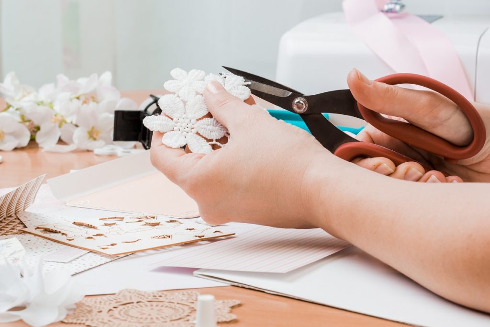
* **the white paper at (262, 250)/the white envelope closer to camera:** the white paper
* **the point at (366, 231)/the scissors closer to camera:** the point at (366, 231)
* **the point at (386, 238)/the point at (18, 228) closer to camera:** the point at (386, 238)
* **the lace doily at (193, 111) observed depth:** 60 cm
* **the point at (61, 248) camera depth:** 56 cm
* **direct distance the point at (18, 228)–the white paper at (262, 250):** 18 cm
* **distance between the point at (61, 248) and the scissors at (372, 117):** 24 cm
